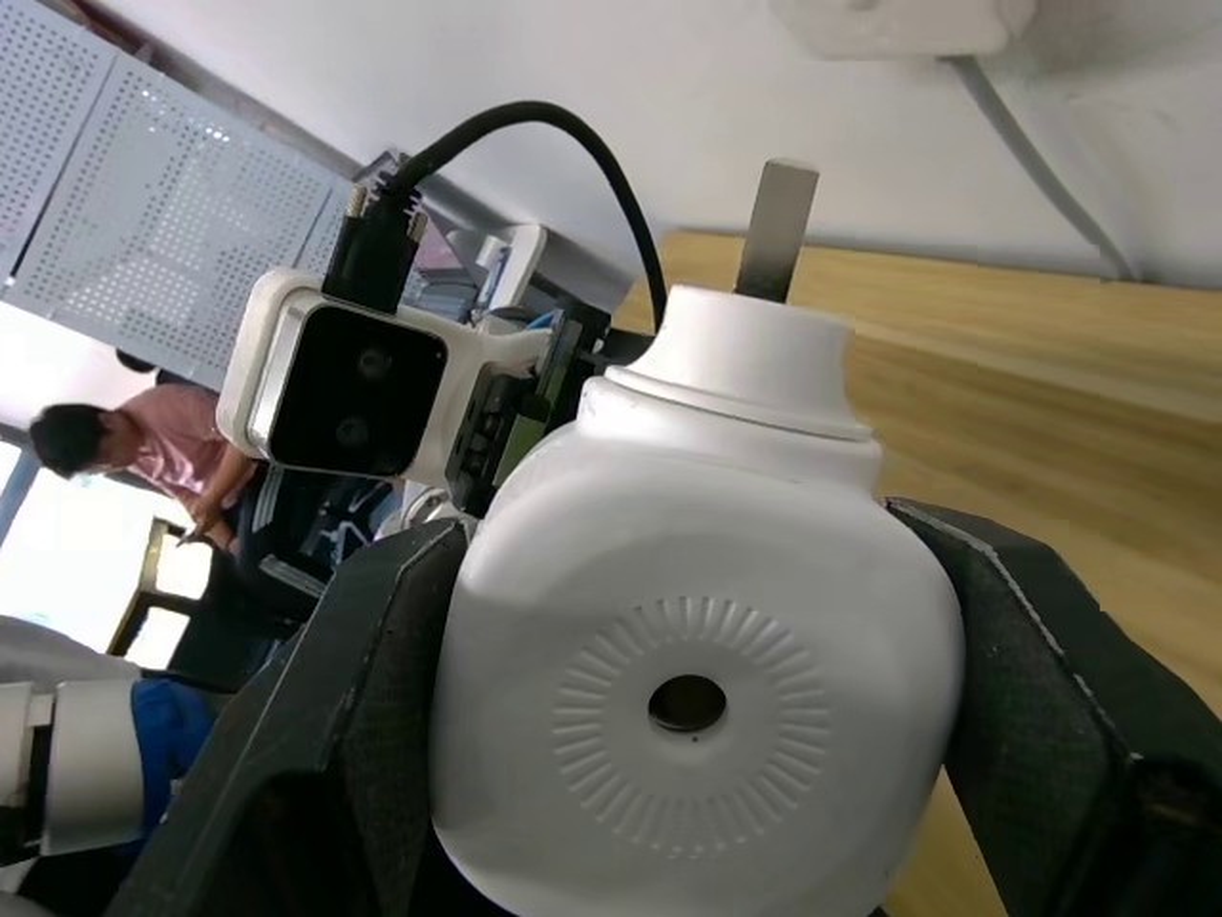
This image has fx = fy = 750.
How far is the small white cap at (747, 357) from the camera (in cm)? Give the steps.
Actual size ≈ 1.3 cm
Endpoints: (735, 418), (760, 300)
Size in the image = √((760 - 735)² + (418 - 300)²) = 121 px
Depth = focal length × actual size / size in the image = 750 × 1.3 / 121 = 8.1 cm
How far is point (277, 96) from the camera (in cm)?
110.9
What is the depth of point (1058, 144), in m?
0.284
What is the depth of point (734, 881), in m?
0.082
